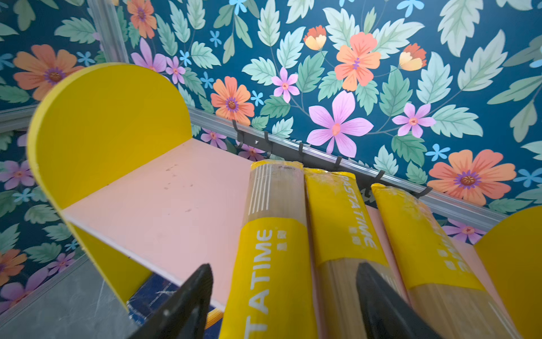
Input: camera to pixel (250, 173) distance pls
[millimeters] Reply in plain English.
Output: The estimated depth of pixel (250, 173) from the camera is 302 millimeters.
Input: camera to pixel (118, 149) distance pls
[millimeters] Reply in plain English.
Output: The estimated depth of pixel (118, 149) from the camera is 260 millimeters.
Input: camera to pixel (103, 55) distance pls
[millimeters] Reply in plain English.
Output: The estimated depth of pixel (103, 55) from the camera is 518 millimeters.
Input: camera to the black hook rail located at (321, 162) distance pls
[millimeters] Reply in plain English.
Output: The estimated depth of the black hook rail located at (321, 162) from the camera is 402 millimeters.
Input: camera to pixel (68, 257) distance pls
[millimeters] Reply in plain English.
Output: The estimated depth of pixel (68, 257) from the camera is 625 millimeters.
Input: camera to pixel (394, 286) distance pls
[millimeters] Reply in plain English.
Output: The estimated depth of pixel (394, 286) from the camera is 175 millimeters.
